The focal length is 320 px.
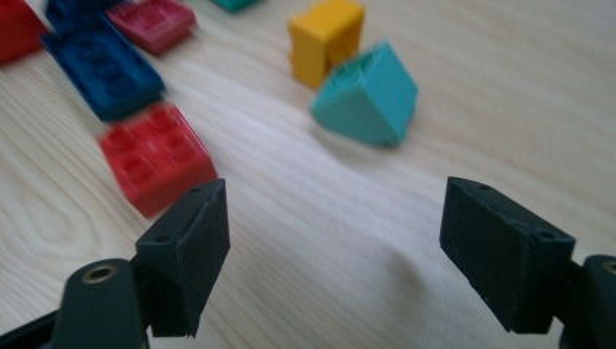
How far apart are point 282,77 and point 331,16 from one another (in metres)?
0.036

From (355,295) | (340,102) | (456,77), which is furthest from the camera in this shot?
(456,77)

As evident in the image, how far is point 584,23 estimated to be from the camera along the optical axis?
0.183 m

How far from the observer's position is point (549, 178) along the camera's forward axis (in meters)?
0.130

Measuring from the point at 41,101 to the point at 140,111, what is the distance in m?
0.047

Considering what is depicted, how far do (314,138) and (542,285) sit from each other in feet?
0.309

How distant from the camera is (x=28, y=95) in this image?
0.481ft

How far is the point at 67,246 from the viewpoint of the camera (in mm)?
111

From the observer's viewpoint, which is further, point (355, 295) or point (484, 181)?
point (484, 181)

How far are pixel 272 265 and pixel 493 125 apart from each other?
0.116 meters

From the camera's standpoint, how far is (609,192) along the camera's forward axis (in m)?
0.127

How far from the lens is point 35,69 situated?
0.155 meters

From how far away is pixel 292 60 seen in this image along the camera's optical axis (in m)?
0.150

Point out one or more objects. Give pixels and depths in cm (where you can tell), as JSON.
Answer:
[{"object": "teal brick", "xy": [368, 93], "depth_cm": 11.9}, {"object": "crimson brick", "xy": [153, 22], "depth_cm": 16.7}, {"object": "yellow-orange brick", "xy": [327, 39], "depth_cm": 13.1}, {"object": "blue brick", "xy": [102, 69]}, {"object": "red brick", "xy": [156, 165], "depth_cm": 11.3}]

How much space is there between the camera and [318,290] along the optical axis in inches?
4.16

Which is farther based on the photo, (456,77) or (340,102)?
(456,77)

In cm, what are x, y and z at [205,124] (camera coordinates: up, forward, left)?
(2.2, 14.0, 4.5)

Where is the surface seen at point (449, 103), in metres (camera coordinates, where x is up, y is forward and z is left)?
(0.034, 0.150, -0.068)
